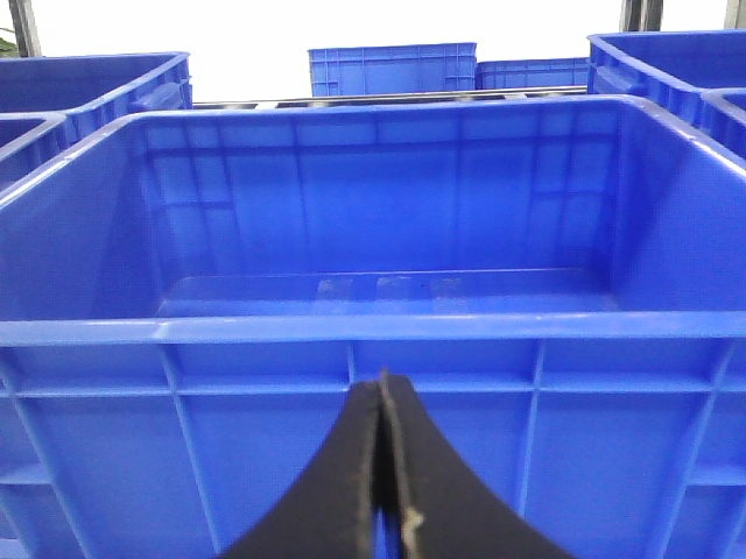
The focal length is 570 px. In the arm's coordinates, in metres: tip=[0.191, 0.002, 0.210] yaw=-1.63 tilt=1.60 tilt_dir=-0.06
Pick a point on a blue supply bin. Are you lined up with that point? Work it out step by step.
Blue supply bin: pixel (32, 139)
Spot straight below the gripper: (388, 531)
Gap right in the picture ≈ -0.263 m
Gap up in the picture ≈ 0.347 m
Picture right, in the arm's axes = (cos(yaw), sin(yaw)) = (cos(-1.63), sin(-1.63)) = (-0.059, -0.998)
Picture up, in the arm's axes = (-sin(yaw), cos(yaw)) = (0.998, -0.059)
Move = gap right · picture right + gap up · picture up = -0.263 · (-0.059, -0.998) + 0.347 · (0.998, -0.059) = (0.362, 0.242) m
New position = tip + move = (0.191, 0.002) + (0.362, 0.242) = (0.553, 0.244) m
Length of the move = √(0.362² + 0.242²) = 0.435 m
Lined up (within 0.02 m)? 0.435 ≥ 0.02, so no
